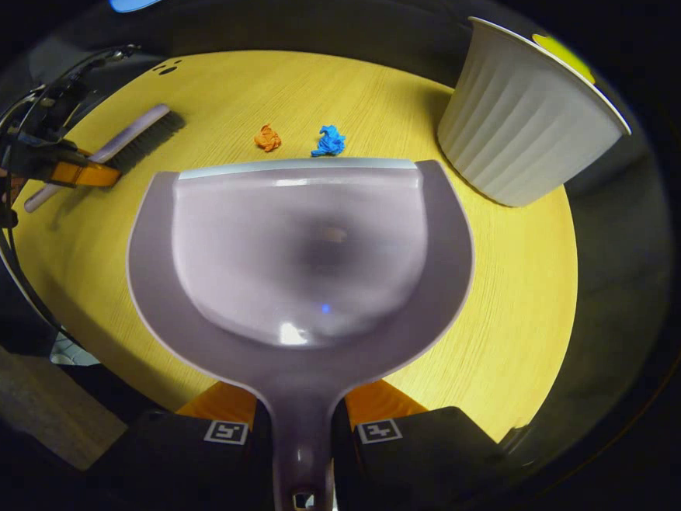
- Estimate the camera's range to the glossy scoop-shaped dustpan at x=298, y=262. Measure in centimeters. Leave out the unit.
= 15.6
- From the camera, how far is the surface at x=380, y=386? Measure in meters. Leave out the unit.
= 0.104
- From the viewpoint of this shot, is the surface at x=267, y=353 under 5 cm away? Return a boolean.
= false
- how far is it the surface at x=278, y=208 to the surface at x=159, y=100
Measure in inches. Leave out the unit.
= 18.0
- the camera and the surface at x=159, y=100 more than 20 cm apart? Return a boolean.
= true
